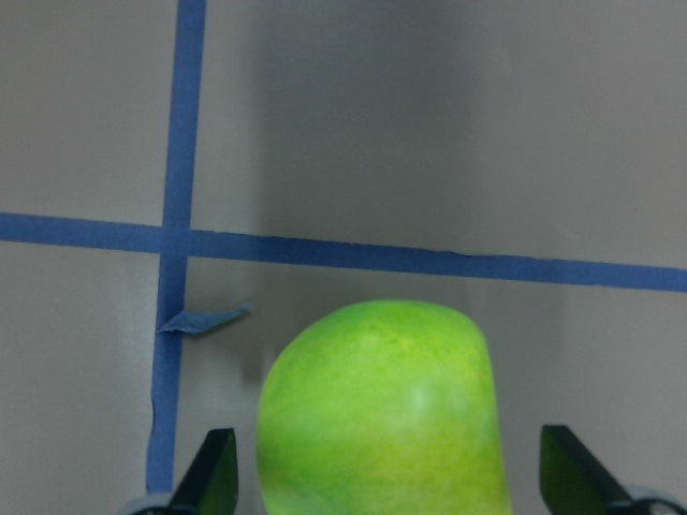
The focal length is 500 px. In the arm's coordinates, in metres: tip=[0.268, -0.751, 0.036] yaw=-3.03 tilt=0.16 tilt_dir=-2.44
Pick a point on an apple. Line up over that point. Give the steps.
Apple: at (382, 413)
Spot straight below the gripper: (384, 437)
Error right in the image ≈ -0.008 m
Error up in the image ≈ 0.020 m
Image right, in the arm's axes = (cos(yaw), sin(yaw)) = (cos(-3.03), sin(-3.03)) = (-0.994, -0.111)
Image up, in the arm's axes = (-sin(yaw), cos(yaw)) = (0.111, -0.994)
Move = error right × image right + error up × image up = -0.008 × (-0.994, -0.111) + 0.020 × (0.111, -0.994) = (0.010, -0.019) m
Target = tip + move = (0.268, -0.751) + (0.010, -0.019) = (0.278, -0.770) m
Distance to move = √(0.010² + (-0.019)²) = 0.021 m
Lined up before the move (within 0.02 m)? 0.021 ≥ 0.02, so no
